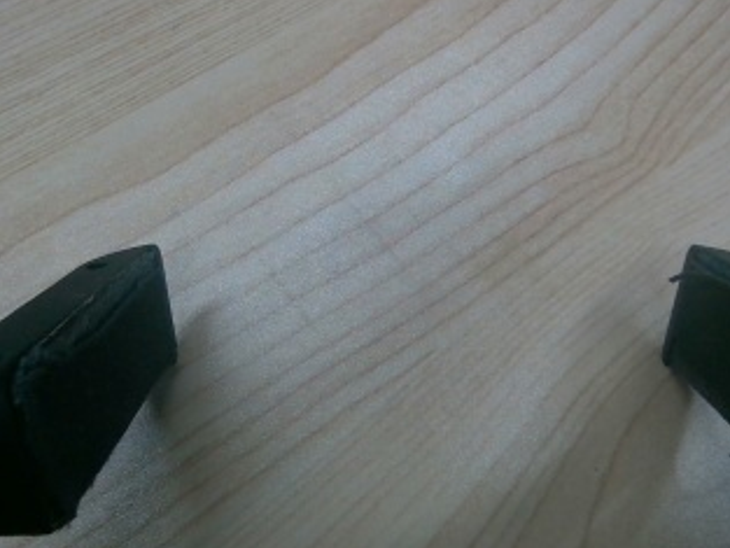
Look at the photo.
Input: Next, the distance between point (406,369) and point (472,360). Measure in cm. Leave out the unit.
Output: 1.3
Input: distance from camera to point (472,360) in cm? Leave out the unit.
Output: 9.9
Input: How far into the scene is point (143,145), counting from the camera in cm? Leave out the unit.
Output: 11.8
Input: Point (647,103) closer than 20 centimeters to the lens? Yes or no?
Output: yes
Input: What's the depth to point (406,369) in cm? Leave out the unit.
Output: 9.8
Input: Kindly provide the distance between point (647,103) and point (248,395). Measure in cm. Leave out the unit.
Output: 11.3
Input: Please tell me the depth of point (148,229) as seen from the camera. Measure in cm. Leave out the unit.
Output: 11.0
Input: Estimate how far from the lens point (248,395) is. Measure in cm. Leave out the unit.
Output: 9.7
